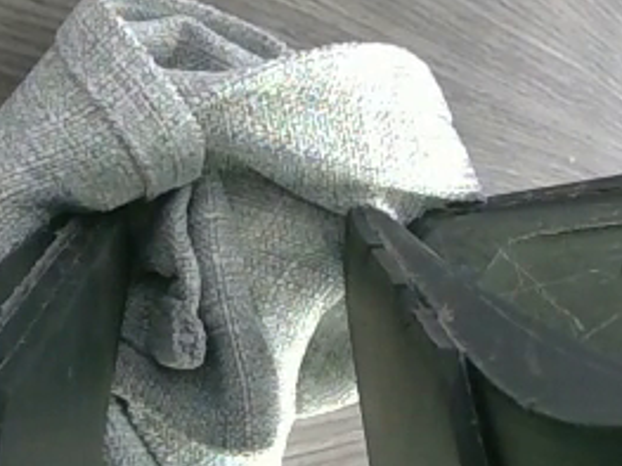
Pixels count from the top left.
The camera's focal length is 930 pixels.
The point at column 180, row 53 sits 141 millimetres from the camera.
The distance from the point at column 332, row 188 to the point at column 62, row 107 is 41 millimetres.
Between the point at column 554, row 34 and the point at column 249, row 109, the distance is 212 millimetres.
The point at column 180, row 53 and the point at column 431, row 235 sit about 48 millimetres from each other.
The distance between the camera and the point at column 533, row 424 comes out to 64 millimetres.
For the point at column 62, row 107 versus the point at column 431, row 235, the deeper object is the point at column 431, row 235.
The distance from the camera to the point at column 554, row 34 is 314 millimetres.
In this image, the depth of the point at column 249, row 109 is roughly 130 millimetres.
